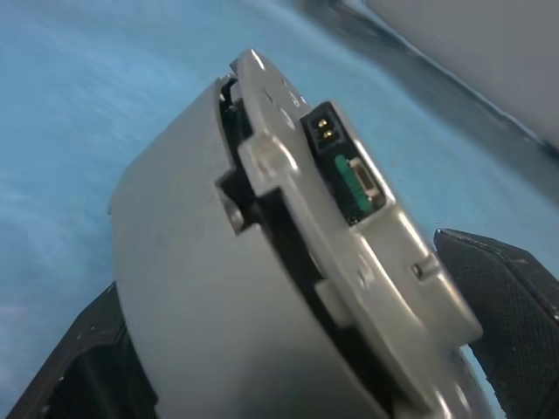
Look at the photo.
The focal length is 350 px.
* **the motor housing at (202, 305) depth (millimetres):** 60
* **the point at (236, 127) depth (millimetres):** 67
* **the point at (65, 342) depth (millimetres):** 64
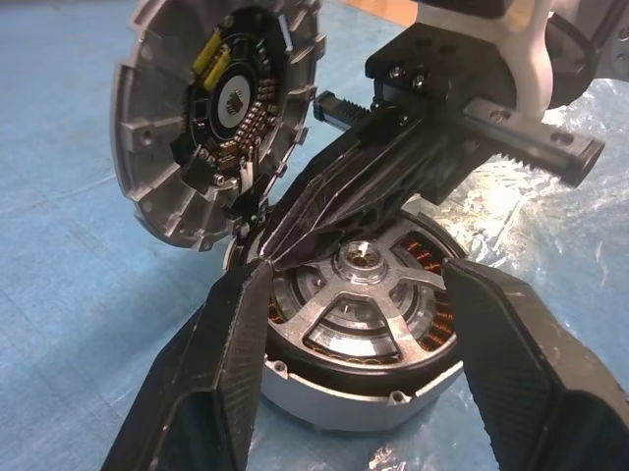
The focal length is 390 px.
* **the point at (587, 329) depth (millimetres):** 187
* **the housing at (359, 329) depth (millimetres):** 123
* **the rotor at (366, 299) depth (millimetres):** 127
